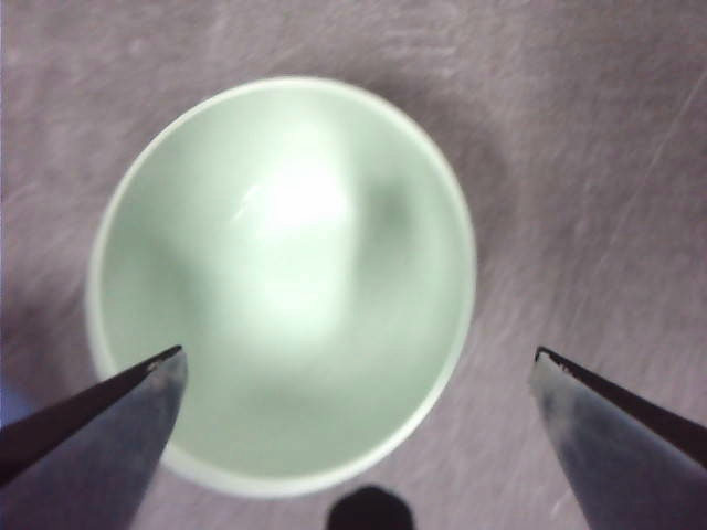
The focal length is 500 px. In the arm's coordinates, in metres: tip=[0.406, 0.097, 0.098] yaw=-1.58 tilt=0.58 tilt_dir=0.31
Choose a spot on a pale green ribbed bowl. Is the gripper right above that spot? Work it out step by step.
Pale green ribbed bowl: at (285, 237)
Spot straight below the gripper: (388, 358)
Error right in the picture ≈ -0.051 m
Error up in the picture ≈ 0.054 m
Picture right, in the arm's axes = (cos(yaw), sin(yaw)) = (cos(-1.58), sin(-1.58)) = (-0.009, -1.000)
Picture up, in the arm's axes = (-sin(yaw), cos(yaw)) = (1.000, -0.009)
Move = error right × picture right + error up × picture up = -0.051 × (-0.009, -1.000) + 0.054 × (1.000, -0.009) = (0.054, 0.051) m
Target = tip + move = (0.406, 0.097) + (0.054, 0.051) = (0.460, 0.148) m
Length of the move = √(0.054² + 0.051²) = 0.074 m
Lined up (within 0.02 m)? 0.074 ≥ 0.02, so no
